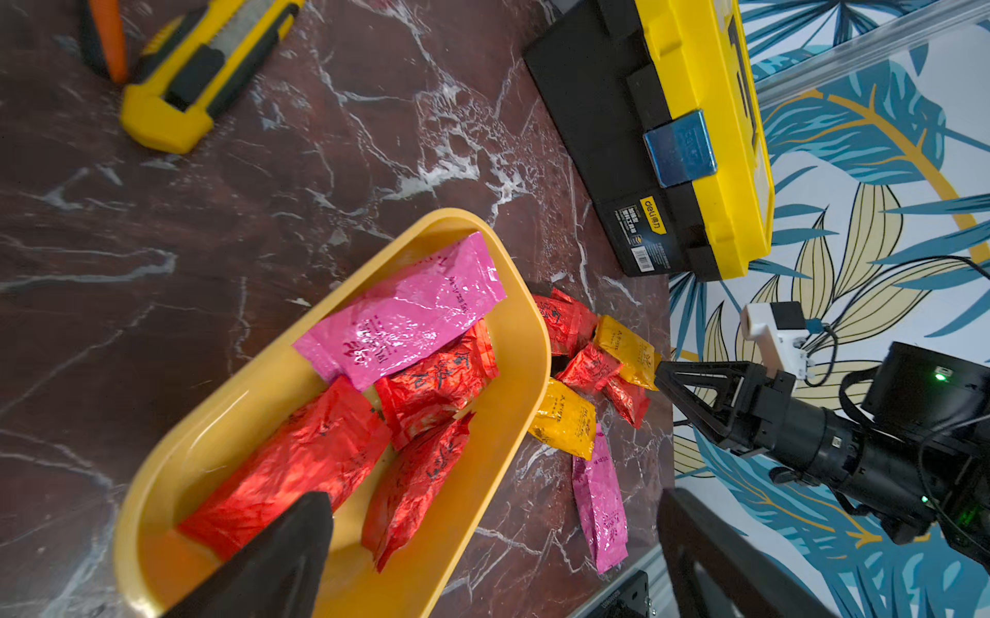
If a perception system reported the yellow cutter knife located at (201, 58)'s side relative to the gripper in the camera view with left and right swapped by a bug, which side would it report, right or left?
Right.
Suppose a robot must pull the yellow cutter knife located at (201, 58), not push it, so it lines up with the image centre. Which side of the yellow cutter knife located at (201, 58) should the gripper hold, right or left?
Right.
